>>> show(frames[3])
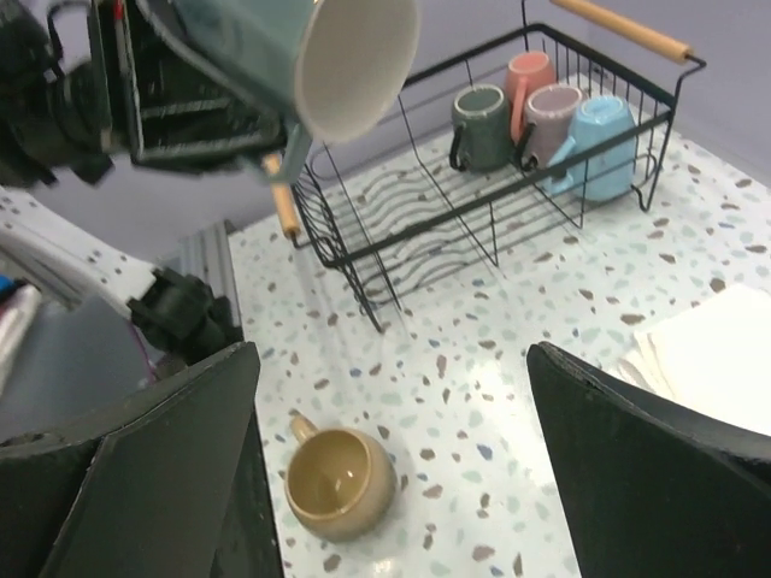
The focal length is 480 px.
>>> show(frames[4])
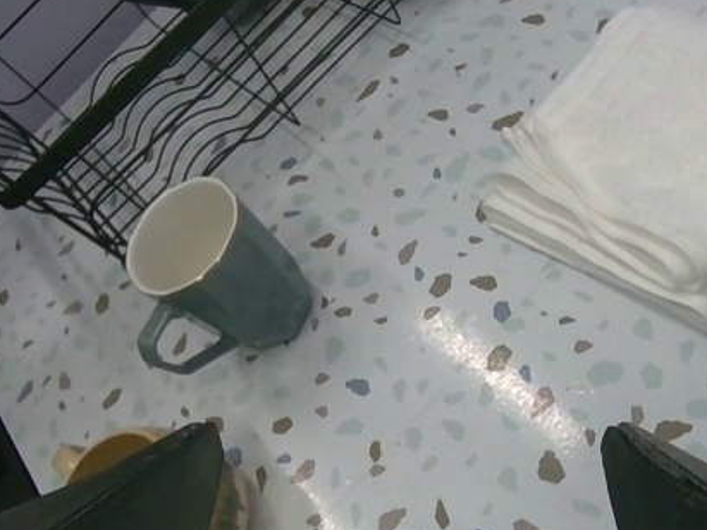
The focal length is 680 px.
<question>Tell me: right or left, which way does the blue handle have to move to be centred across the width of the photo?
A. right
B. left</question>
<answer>A.</answer>
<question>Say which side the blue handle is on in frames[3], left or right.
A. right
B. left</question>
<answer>A.</answer>
